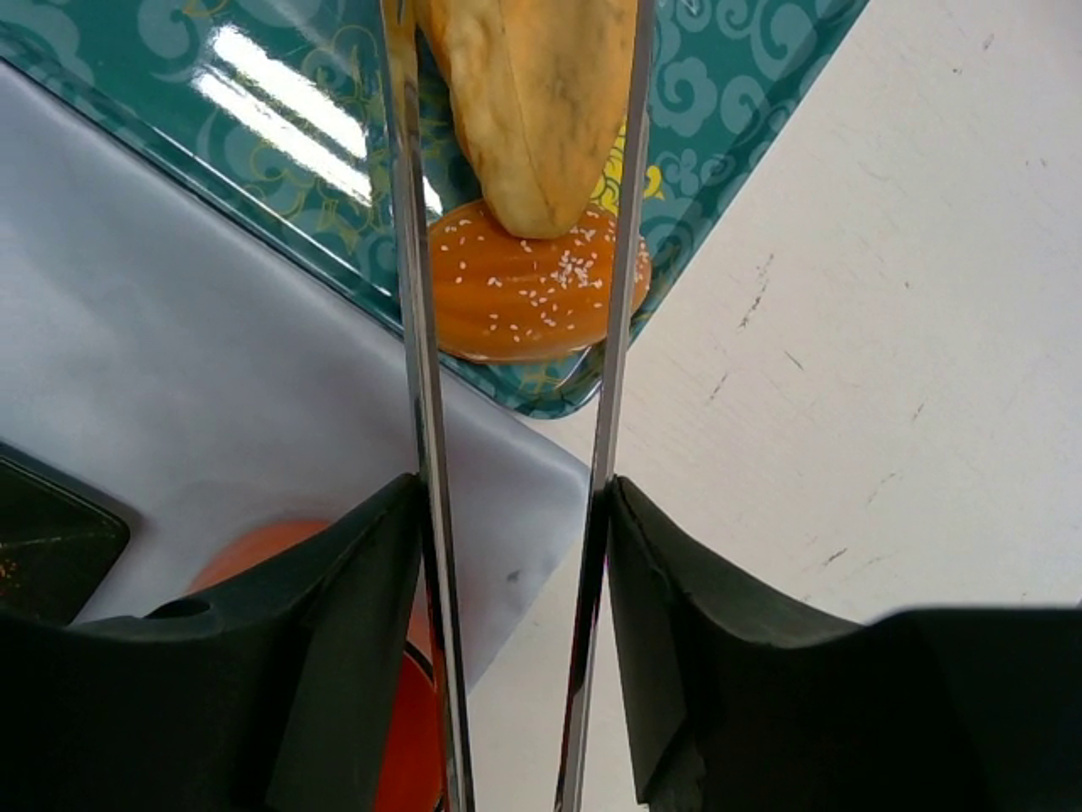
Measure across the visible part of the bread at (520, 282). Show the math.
True size ≈ 5.5 cm
Opposite edges: (433, 282), (611, 282)
Size in the image = 611 - 433 = 178 px
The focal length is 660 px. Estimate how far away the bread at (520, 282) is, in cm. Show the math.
Distance = focal length · true size / size in the image = 660 · 5.5 / 178 = 20.4 cm
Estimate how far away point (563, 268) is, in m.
0.198
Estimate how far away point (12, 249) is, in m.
0.195
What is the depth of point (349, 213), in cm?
22.2
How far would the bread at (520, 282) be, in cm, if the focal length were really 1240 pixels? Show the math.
Distance = focal length · true size / size in the image = 1240 · 5.5 / 178 = 38.3 cm
